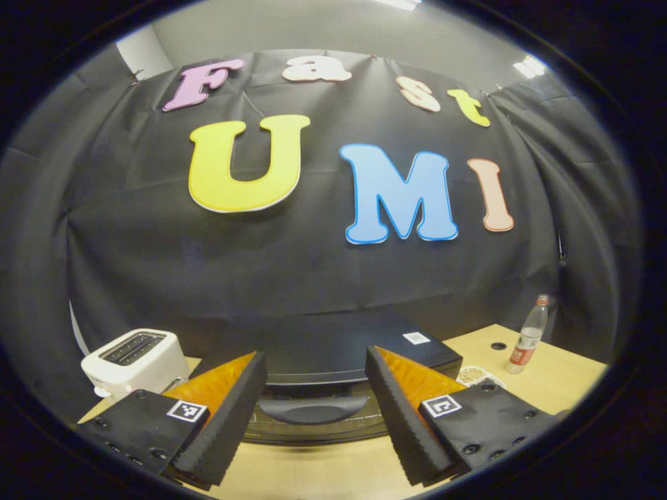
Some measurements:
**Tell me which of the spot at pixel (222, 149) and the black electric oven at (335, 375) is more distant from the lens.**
That's the spot at pixel (222, 149).

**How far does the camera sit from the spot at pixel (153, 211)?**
Depth: 451 mm.

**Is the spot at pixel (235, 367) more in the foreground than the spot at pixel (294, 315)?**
yes

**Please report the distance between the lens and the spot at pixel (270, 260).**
I'd estimate 532 mm.

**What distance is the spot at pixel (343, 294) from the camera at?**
The spot at pixel (343, 294) sits about 560 mm away.

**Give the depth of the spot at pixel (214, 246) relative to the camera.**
Estimated at 499 mm.

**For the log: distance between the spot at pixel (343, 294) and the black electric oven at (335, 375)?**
It's about 341 mm.

